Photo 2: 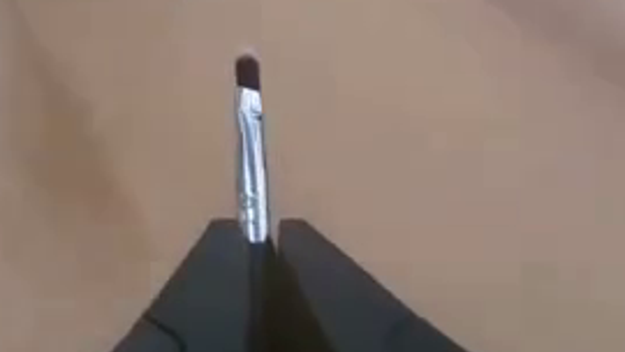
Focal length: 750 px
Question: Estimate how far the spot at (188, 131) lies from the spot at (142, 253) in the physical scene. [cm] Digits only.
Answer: 4.4

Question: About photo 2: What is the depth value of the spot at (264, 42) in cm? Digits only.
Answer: 24.0

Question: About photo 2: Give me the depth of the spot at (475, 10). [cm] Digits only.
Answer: 23.7

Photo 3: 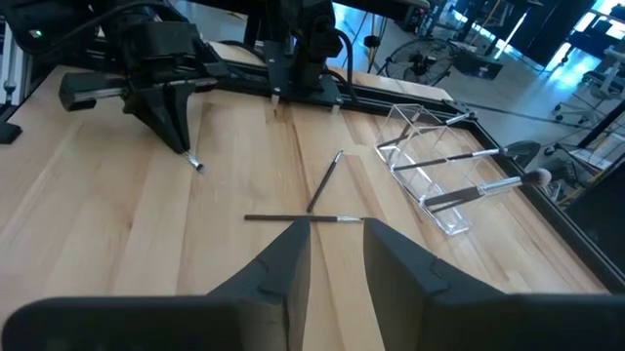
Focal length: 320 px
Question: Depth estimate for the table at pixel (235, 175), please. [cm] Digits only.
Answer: 37.7

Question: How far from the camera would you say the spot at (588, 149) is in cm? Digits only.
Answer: 261.5

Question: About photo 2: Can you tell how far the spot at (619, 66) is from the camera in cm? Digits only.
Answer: 21.2

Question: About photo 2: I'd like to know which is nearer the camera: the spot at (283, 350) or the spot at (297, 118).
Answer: spot at (283, 350)

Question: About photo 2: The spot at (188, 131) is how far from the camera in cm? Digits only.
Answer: 21.7

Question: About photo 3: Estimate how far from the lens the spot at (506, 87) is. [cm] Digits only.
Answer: 394.3

